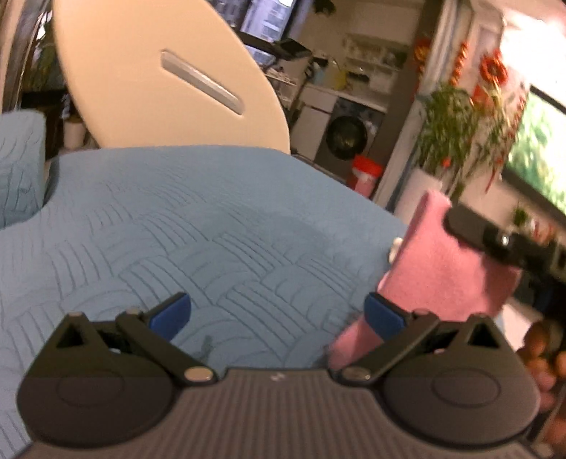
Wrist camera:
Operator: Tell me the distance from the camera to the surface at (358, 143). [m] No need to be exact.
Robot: 2.5
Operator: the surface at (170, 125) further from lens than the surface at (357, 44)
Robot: No
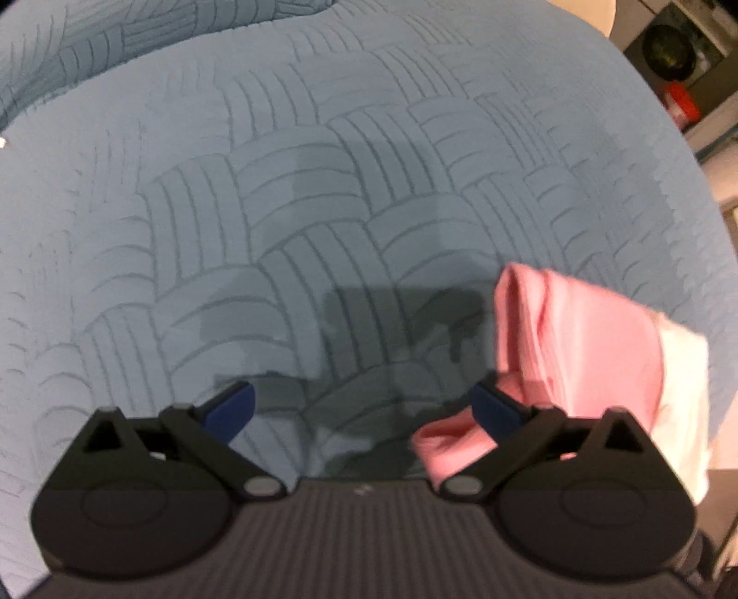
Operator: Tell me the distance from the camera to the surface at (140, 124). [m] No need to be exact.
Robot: 0.2
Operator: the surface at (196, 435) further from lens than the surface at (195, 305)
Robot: No
